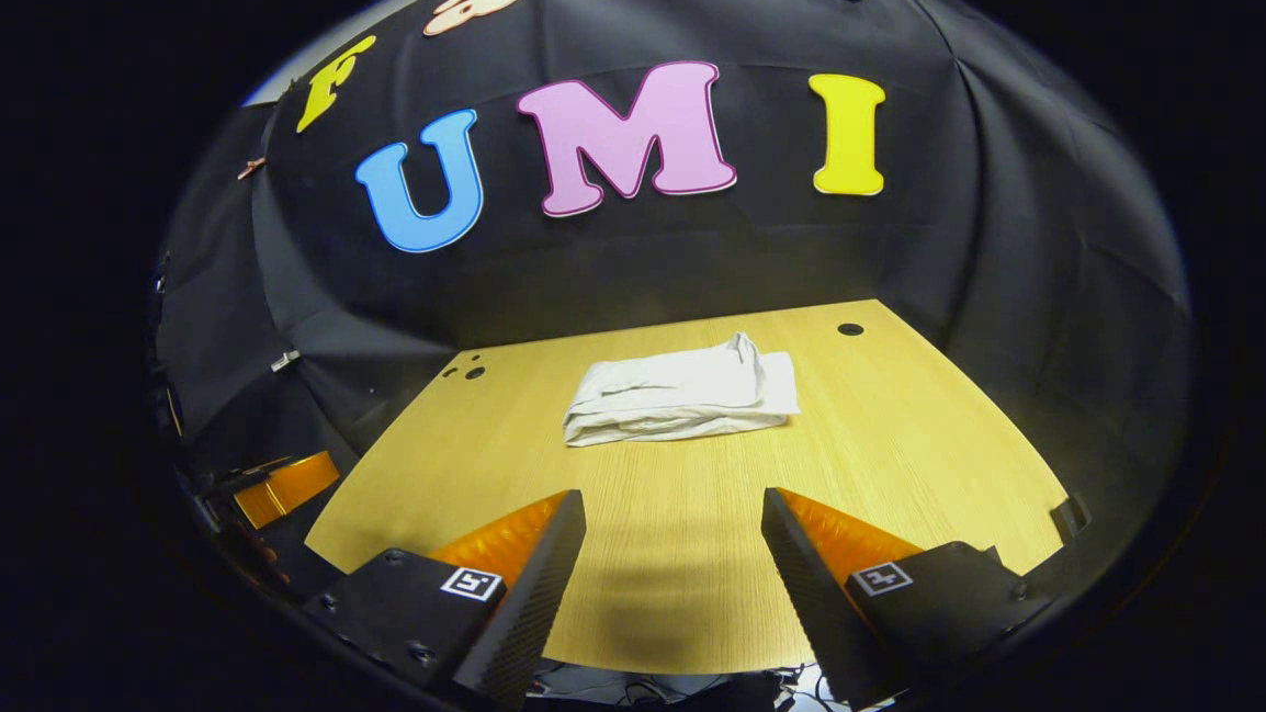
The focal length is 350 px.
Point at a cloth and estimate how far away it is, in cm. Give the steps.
Pixel: (703, 391)
Endpoints: (569, 406), (794, 374)
Apparent size = sqrt((794 - 569)^2 + (406 - 374)^2) = 227 px
Real size: about 34.4 cm
Distance = focal length * real size / apparent size = 350 * 34.4 / 227 = 53.0 cm
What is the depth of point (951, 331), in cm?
71.0
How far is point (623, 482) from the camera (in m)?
0.430
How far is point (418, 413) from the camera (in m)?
0.657
